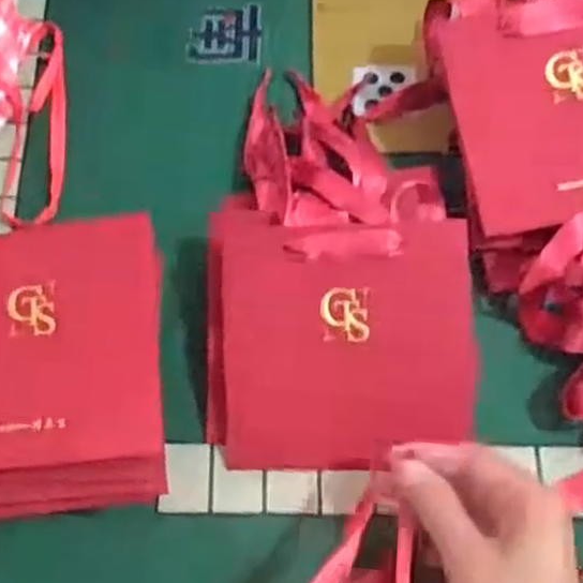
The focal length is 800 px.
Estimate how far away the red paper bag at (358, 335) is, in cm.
45.9
